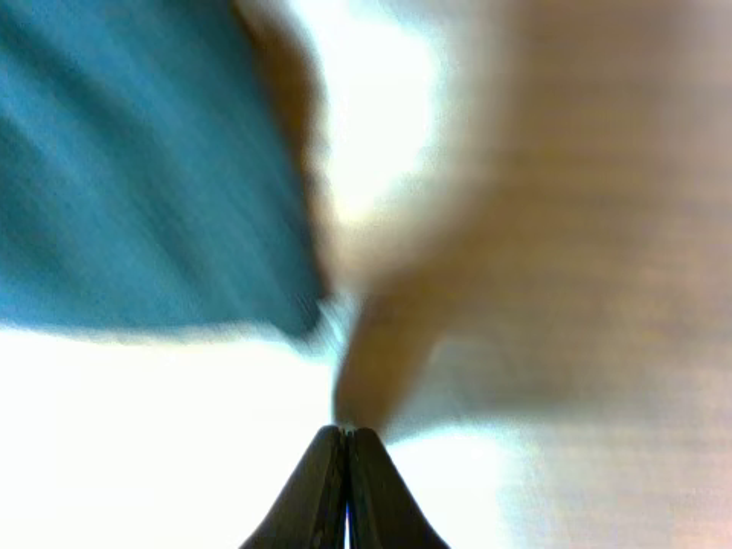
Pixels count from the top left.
* **measured fingertip distance to the black garment located at x=83, y=200:** 0.067 m
